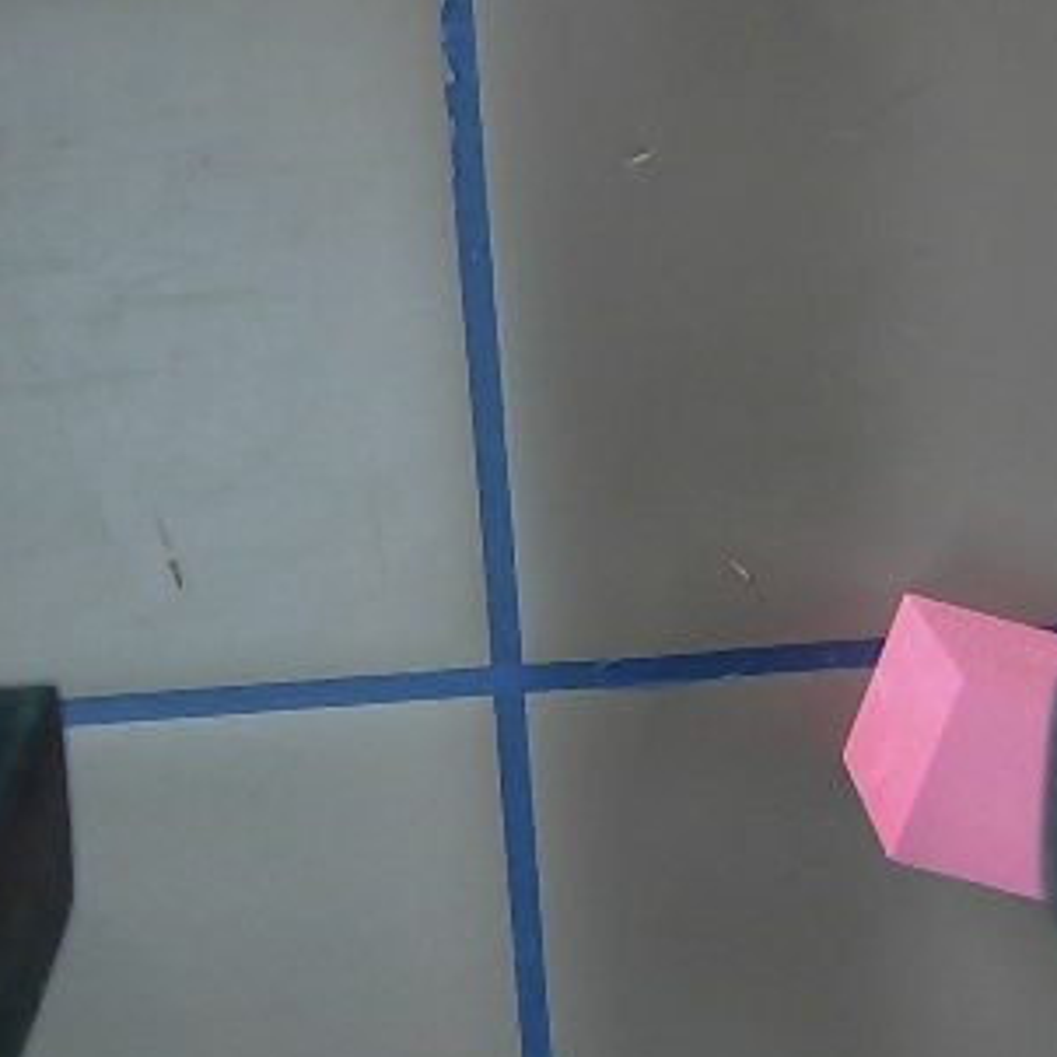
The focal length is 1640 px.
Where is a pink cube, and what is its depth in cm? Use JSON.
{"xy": [950, 733], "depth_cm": 45.3}
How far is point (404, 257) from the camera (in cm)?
49.2
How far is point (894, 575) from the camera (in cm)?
51.2
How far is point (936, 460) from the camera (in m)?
0.503
